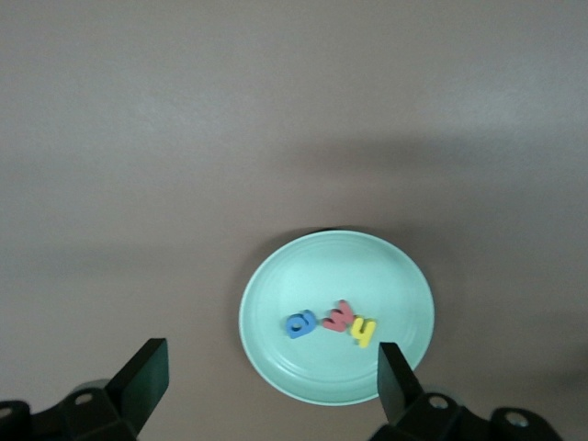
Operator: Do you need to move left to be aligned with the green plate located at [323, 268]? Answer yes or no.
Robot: no
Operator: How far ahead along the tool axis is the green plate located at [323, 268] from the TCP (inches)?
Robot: 8.4 inches
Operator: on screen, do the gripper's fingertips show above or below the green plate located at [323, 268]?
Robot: below
